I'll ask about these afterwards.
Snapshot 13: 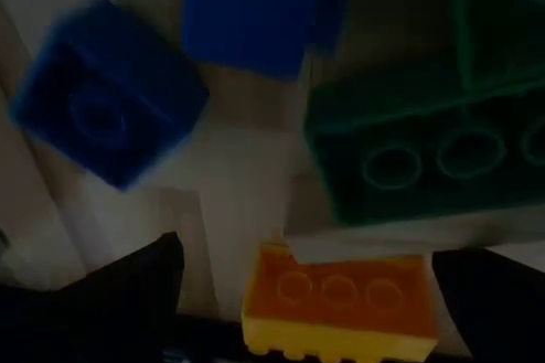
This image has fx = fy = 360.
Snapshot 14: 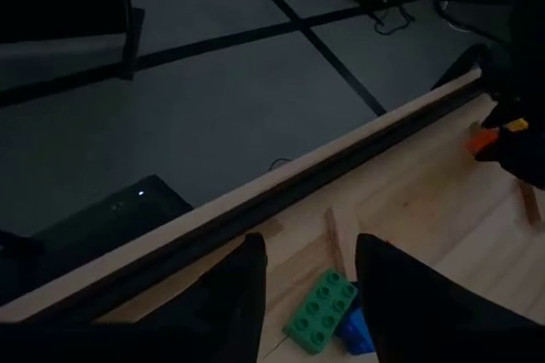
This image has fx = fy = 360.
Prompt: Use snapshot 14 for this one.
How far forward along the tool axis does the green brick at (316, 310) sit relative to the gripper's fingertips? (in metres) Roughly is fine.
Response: 0.14 m

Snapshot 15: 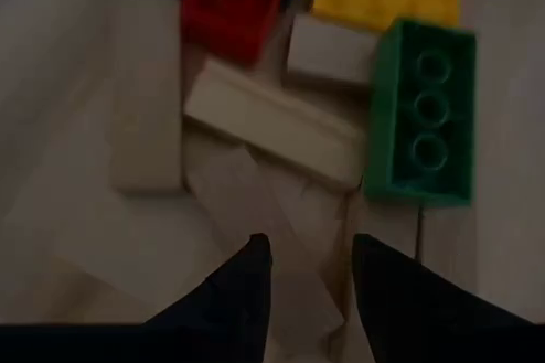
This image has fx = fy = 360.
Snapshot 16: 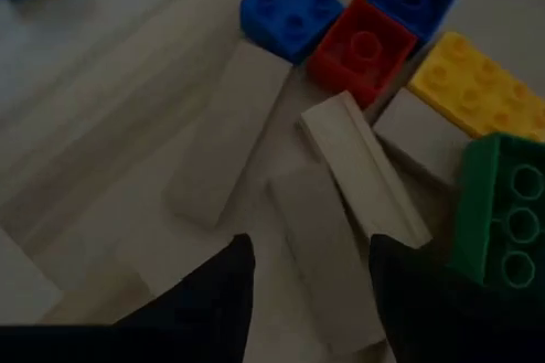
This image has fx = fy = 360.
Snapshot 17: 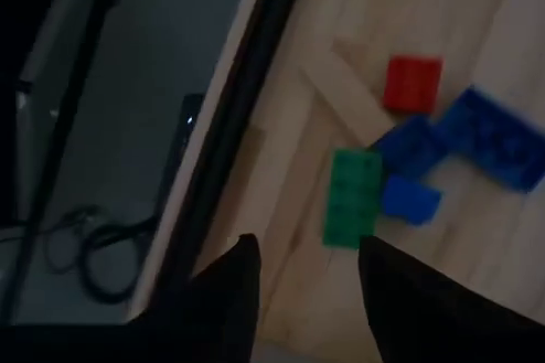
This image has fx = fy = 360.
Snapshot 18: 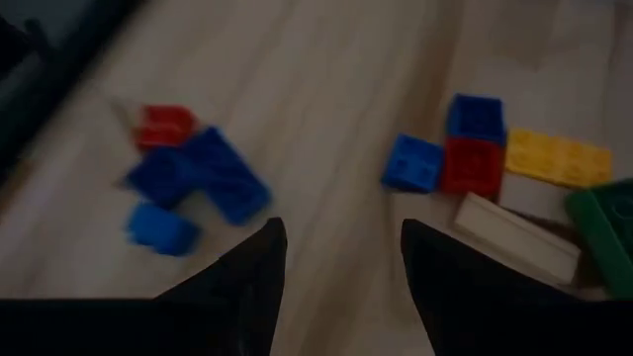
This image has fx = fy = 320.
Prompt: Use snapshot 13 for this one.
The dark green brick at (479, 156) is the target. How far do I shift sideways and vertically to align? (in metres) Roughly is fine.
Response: 0.03 m to the right / 0.04 m up

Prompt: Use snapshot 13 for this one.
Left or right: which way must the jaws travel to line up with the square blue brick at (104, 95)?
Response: Left

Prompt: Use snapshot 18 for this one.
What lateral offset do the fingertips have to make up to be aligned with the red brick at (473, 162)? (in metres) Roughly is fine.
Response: 0.09 m to the right

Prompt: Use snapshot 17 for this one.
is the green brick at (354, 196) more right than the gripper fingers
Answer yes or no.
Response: Yes

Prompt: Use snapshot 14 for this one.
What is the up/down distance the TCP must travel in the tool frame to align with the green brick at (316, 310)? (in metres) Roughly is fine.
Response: 0.13 m down

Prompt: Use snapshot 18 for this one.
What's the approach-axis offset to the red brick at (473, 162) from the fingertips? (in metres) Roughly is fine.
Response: 0.10 m

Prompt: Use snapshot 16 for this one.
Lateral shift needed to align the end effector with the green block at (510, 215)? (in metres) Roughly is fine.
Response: 0.07 m to the right

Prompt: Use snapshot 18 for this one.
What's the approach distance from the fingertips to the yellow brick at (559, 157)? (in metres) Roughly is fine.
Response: 0.10 m

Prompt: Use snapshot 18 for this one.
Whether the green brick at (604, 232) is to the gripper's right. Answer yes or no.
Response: Yes

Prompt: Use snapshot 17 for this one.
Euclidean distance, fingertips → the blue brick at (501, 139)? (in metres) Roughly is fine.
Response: 0.16 m

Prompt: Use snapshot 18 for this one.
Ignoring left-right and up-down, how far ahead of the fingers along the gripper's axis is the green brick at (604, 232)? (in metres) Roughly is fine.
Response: 0.06 m

